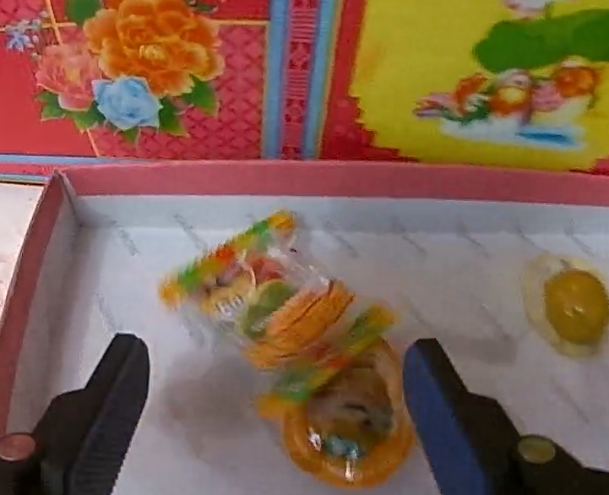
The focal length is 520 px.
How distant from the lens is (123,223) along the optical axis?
182 mm

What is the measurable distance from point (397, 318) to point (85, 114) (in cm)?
13.0

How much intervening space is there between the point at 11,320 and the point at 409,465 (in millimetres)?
128

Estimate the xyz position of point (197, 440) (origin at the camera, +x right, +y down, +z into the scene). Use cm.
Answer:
(-3.2, 5.9, 14.8)

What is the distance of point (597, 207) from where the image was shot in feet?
0.64

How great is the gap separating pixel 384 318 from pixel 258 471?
6.1 cm

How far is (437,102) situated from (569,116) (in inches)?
1.97

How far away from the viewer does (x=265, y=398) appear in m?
0.14

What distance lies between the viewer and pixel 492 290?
0.609 ft

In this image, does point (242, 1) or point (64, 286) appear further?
point (64, 286)

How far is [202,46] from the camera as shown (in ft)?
0.47

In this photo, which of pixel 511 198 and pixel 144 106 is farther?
pixel 511 198

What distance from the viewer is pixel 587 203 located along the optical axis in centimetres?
19.2

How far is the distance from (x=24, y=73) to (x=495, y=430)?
0.17m

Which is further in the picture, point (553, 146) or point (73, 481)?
point (553, 146)

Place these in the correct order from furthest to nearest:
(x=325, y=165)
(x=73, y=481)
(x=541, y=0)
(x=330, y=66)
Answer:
(x=325, y=165) > (x=330, y=66) > (x=541, y=0) > (x=73, y=481)

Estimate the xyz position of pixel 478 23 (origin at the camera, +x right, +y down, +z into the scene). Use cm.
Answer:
(5.1, -6.3, 13.3)

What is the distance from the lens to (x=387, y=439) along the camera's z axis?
13.9 centimetres

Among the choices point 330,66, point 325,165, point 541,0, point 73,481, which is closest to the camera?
point 73,481

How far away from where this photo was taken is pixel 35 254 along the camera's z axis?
0.490ft

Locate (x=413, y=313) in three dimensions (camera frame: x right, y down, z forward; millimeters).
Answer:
(38, 23, 178)

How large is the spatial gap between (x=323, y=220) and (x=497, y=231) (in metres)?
0.07

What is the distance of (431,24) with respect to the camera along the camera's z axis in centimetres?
13.5
